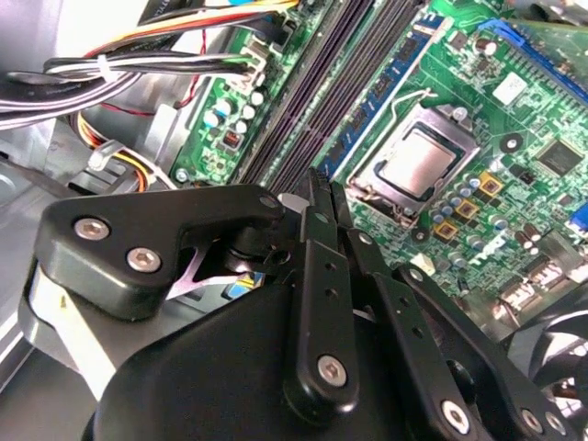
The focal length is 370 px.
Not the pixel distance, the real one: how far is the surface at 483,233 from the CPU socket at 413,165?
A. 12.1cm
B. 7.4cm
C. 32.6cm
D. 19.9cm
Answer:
B
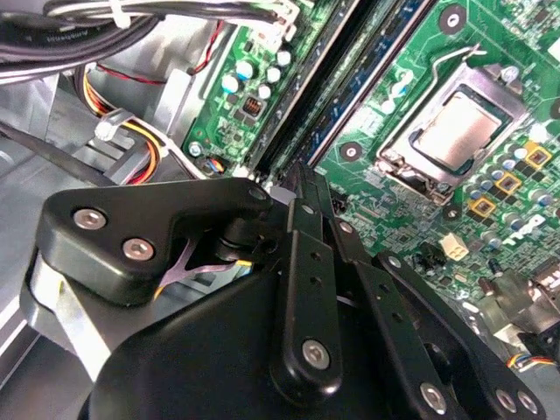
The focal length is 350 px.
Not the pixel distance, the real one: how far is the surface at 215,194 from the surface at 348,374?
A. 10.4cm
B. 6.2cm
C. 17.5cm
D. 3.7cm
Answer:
B
